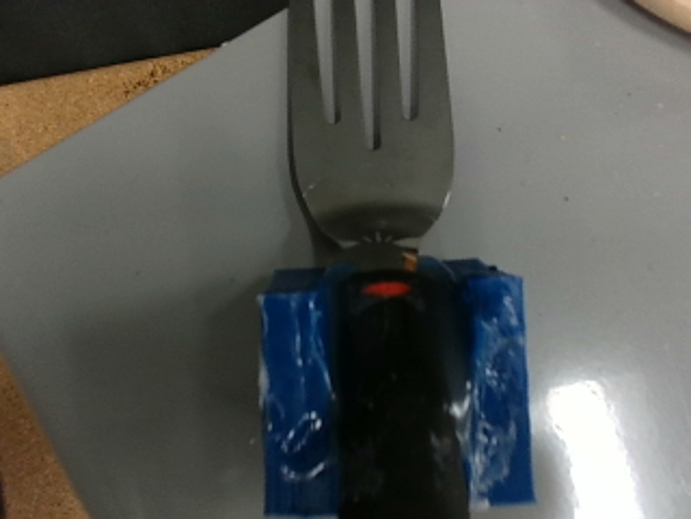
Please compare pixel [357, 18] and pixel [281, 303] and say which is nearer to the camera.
pixel [281, 303]

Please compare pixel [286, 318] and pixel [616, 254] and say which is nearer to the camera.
pixel [286, 318]

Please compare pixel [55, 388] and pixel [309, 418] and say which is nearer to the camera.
pixel [309, 418]

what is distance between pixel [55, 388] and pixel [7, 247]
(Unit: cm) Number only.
3.9

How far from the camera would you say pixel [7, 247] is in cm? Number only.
17.2

